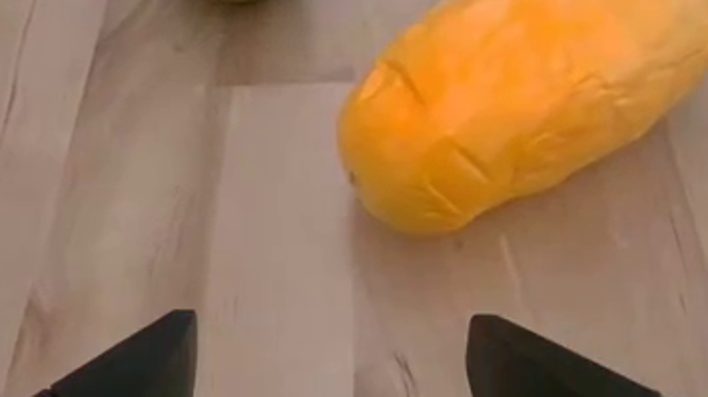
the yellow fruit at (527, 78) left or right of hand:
right
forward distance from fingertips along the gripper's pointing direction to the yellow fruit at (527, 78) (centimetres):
5.1
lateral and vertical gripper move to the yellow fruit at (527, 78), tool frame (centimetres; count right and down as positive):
(4.3, -3.6)
